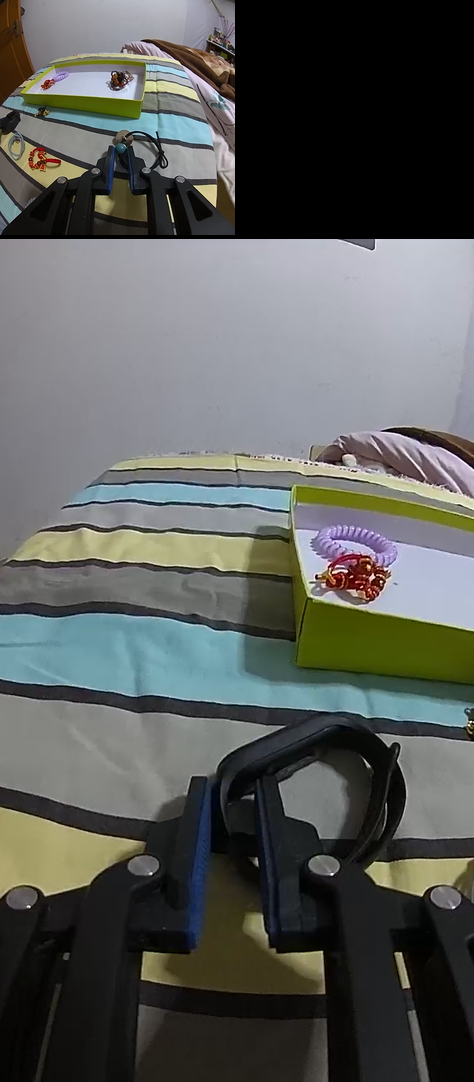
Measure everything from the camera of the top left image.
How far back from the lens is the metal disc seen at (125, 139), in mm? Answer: Roughly 129 millimetres
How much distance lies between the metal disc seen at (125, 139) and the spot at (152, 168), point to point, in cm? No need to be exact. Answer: Roughly 5 centimetres
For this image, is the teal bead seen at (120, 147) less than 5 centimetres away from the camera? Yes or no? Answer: No
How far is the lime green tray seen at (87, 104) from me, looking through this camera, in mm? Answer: Roughly 161 millimetres
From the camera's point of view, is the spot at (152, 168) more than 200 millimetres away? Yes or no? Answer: No
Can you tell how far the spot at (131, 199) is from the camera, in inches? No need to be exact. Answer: Roughly 4 inches
